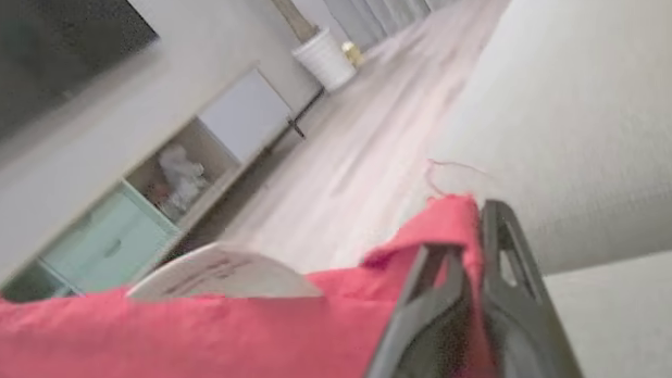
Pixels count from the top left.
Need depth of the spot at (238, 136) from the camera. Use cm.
~293.1 centimetres
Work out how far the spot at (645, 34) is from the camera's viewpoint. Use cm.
~66.3 centimetres
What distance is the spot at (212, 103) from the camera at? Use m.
~2.871 metres
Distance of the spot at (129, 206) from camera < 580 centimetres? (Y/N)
Y
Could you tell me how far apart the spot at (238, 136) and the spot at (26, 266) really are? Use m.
~1.082 metres
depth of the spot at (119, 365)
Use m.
~0.199 metres
